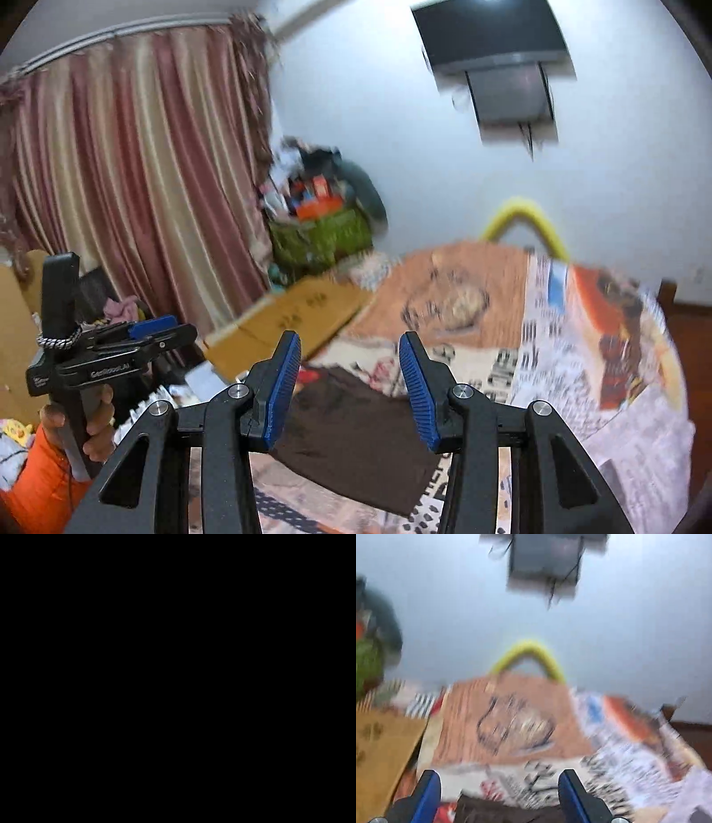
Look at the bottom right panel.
Operator: Need to know if the printed bedspread at (x=641, y=787) is further from the camera than the spot at (x=484, y=593).
1. No
2. Yes
Robot: 1
Operator: Need to know if the spot at (x=388, y=631) is further from the camera than the spot at (x=707, y=724).
1. No
2. Yes
Robot: 1
Operator: Need to know if the spot at (x=579, y=645) is further from the camera than the spot at (x=360, y=610).
1. No
2. Yes
Robot: 2
Operator: Estimate how far from the lens the spot at (x=570, y=549) is.
1. 2.66m
2. 5.49m
3. 11.33m
4. 1.29m
Robot: 4
Operator: What depth does the camera see the spot at (x=391, y=601) at?
1. 1.38m
2. 2.09m
Robot: 1
